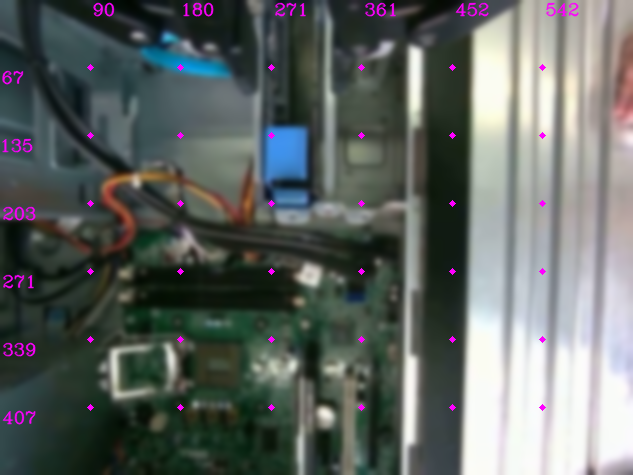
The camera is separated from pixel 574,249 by 34.4 cm.
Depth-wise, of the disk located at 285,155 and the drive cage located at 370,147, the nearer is the disk.
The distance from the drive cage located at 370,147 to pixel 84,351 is 29.1 cm.
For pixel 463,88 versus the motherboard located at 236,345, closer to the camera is pixel 463,88.
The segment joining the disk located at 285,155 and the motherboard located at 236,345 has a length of 20.8 cm.
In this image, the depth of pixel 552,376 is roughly 35.0 cm.
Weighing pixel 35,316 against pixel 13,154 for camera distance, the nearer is pixel 13,154.
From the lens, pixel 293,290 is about 33.7 cm away.
